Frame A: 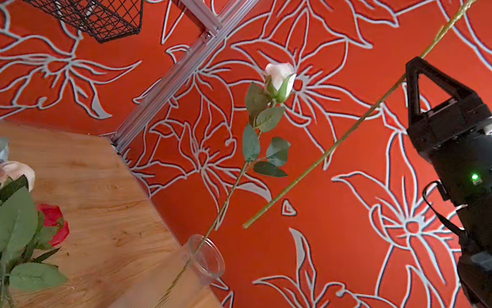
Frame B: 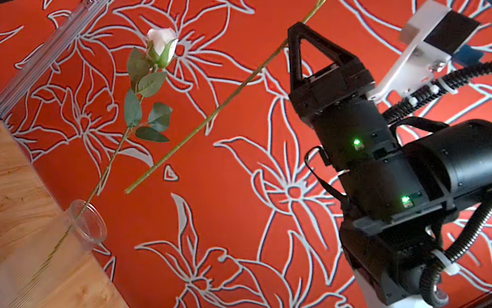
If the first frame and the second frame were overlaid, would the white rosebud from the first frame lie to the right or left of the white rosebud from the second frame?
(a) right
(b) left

a

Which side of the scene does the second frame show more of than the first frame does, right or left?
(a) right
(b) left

a

